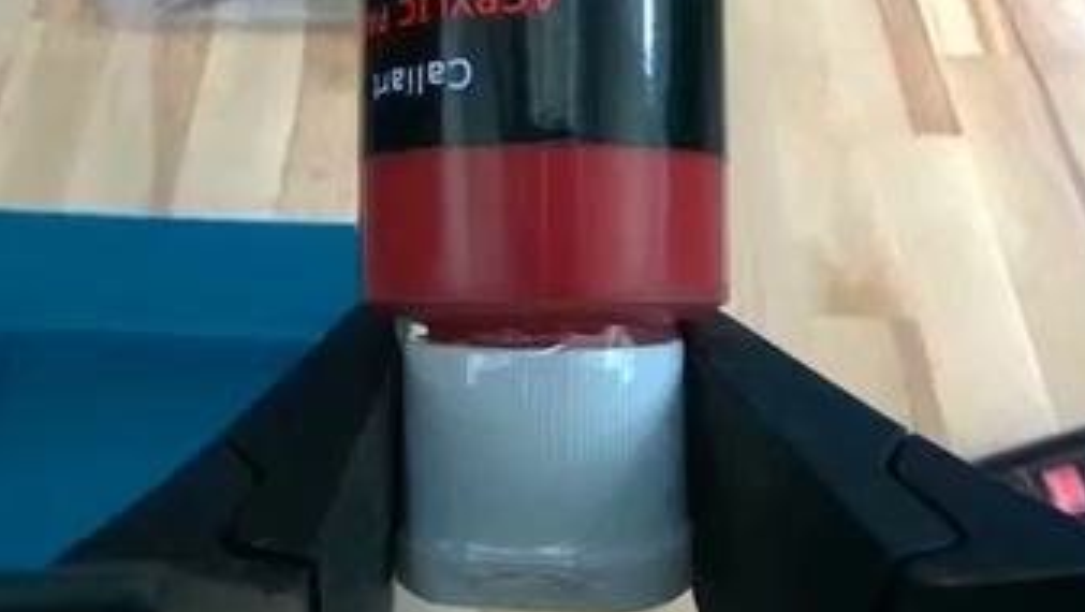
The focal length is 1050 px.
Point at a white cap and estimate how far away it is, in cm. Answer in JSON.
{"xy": [545, 426], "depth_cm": 8.3}
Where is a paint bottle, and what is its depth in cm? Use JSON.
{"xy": [545, 252], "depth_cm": 8.2}
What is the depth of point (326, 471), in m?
0.069
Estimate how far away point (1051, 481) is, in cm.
34.8
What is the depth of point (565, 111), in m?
0.082
